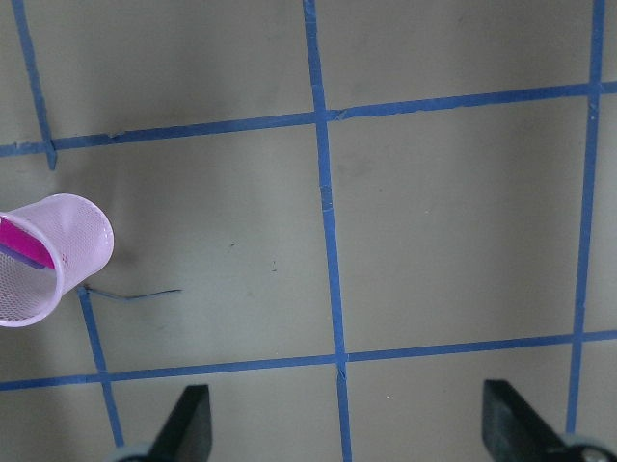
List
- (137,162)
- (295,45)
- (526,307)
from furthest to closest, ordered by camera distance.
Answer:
(526,307), (137,162), (295,45)

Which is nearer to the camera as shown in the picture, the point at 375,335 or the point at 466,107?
the point at 466,107

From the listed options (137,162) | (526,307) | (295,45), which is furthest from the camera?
(526,307)

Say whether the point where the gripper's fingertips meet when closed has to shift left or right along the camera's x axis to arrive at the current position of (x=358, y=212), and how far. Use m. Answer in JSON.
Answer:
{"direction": "right", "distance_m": 0.032}

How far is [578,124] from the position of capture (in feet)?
1.289

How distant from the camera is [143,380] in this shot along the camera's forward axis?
46.5cm

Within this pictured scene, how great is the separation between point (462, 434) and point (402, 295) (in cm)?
17.6

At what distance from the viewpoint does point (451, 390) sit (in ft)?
1.524

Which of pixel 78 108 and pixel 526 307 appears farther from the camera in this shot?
pixel 526 307

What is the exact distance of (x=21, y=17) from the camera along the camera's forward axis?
0.375 metres

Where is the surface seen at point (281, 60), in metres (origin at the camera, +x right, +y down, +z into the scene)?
(-0.025, -0.146, 0.382)

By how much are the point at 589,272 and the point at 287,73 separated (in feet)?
1.114

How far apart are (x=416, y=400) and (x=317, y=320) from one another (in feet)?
0.455

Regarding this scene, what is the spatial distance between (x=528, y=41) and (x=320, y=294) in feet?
0.945

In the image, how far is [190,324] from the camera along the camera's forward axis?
448 millimetres

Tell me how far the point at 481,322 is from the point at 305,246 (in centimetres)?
19.1

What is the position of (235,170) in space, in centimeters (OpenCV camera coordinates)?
(-6.8, -5.5, 40.7)

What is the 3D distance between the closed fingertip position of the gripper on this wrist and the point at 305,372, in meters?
0.313

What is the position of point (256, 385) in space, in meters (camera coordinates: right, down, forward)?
(-0.056, 0.160, 0.465)

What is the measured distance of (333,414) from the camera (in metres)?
0.473

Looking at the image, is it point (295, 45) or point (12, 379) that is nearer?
point (295, 45)

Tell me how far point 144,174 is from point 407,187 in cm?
24.0

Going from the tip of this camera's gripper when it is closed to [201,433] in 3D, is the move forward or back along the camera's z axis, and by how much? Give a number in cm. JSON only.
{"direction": "back", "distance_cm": 2.7}

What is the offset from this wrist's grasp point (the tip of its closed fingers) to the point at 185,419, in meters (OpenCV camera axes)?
(-0.046, -0.006, -0.038)

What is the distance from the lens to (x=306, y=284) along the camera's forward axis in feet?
1.429

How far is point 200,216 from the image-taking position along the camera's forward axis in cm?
41.8

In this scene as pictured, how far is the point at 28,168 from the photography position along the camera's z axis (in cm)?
40.8
